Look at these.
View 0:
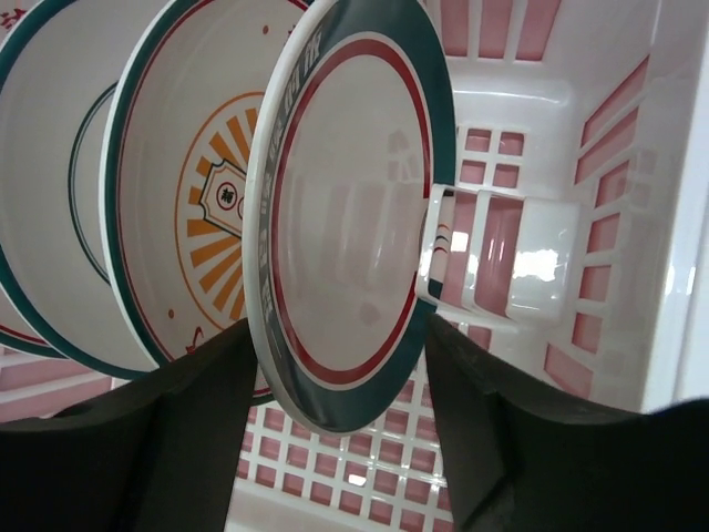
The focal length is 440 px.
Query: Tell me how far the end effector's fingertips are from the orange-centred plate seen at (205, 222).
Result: That's about 3 in.
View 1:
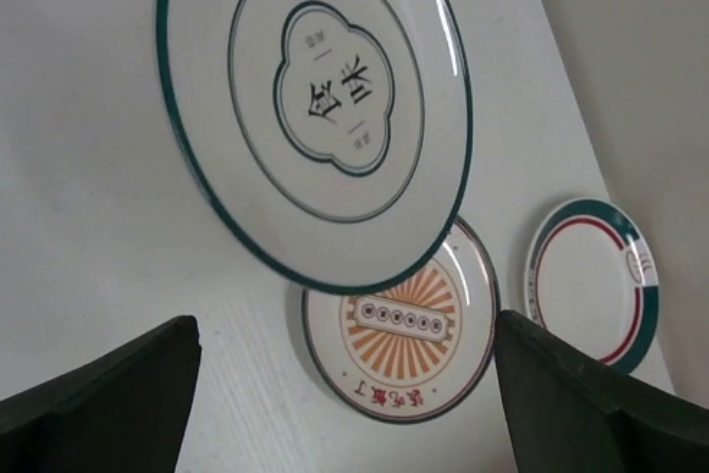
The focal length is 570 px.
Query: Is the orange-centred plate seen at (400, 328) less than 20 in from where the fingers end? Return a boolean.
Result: True
